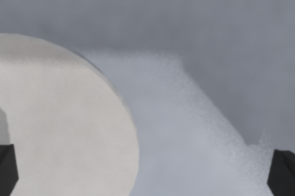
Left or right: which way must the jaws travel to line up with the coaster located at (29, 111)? Left, as far as I can tell.
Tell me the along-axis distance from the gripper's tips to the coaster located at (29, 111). 0.009 m from the fingertips.
